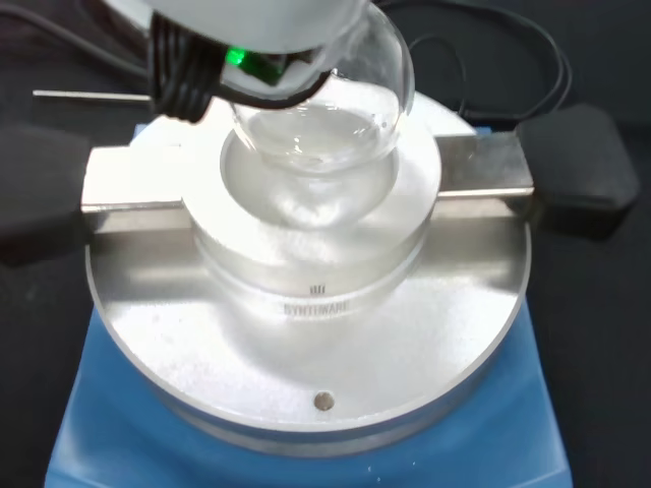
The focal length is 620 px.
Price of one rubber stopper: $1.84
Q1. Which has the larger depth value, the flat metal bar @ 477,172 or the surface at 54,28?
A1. surface at 54,28

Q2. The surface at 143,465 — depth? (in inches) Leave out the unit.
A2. 7.8

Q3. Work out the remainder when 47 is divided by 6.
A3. The remainder is 5.

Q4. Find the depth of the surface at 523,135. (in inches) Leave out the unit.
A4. 7.9

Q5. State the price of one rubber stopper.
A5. One rubber stopper costs $1.84.

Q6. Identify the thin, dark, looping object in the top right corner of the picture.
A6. A cable

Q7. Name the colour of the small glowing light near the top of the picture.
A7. Green

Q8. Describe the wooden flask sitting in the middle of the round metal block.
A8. The flask is clear glass, not wooden.

